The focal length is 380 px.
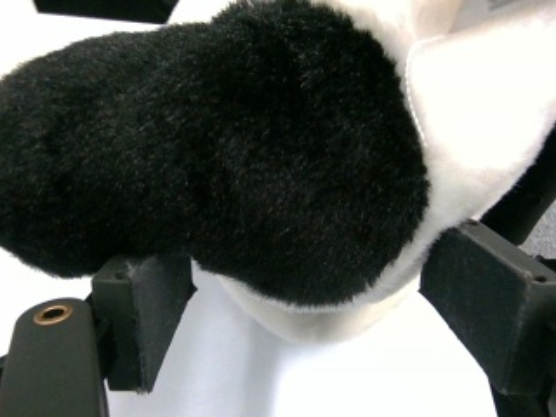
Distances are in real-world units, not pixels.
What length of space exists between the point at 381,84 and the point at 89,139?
2.48 inches

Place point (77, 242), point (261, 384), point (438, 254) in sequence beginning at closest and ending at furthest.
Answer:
point (77, 242) < point (438, 254) < point (261, 384)

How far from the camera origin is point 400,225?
95 millimetres

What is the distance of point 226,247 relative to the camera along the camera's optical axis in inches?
3.55

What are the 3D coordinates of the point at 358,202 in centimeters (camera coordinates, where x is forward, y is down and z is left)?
(9.0, -0.1, -1.9)

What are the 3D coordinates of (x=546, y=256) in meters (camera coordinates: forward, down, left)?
(1.046, 0.133, -0.746)

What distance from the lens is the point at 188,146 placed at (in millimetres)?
81

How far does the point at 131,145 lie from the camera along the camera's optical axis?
6.6cm

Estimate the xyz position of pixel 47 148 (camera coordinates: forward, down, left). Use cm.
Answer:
(6.7, -1.1, 4.1)

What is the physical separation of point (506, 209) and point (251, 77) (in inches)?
17.96

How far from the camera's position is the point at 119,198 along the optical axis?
6.9 cm

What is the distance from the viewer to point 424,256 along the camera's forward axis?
0.10 m

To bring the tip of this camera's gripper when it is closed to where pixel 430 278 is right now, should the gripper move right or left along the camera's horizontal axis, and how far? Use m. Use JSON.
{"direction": "right", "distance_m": 0.032}

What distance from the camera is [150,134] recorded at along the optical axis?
0.07m

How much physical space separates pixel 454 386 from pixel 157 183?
0.23 metres

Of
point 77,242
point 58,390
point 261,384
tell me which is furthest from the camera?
point 261,384

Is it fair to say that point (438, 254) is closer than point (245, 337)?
Yes

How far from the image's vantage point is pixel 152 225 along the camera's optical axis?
0.233 ft

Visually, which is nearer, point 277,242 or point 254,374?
point 277,242

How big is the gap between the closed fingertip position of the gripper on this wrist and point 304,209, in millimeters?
27

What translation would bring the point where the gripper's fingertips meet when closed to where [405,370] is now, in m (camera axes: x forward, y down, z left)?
(0.115, 0.091, -0.069)

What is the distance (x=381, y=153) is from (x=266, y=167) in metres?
0.03

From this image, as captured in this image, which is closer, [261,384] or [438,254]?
[438,254]

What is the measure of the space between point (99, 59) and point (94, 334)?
51 millimetres

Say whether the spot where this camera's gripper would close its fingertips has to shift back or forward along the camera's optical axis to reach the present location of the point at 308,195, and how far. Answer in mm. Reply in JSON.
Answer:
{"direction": "back", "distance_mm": 26}

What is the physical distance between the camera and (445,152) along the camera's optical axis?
9.2 cm
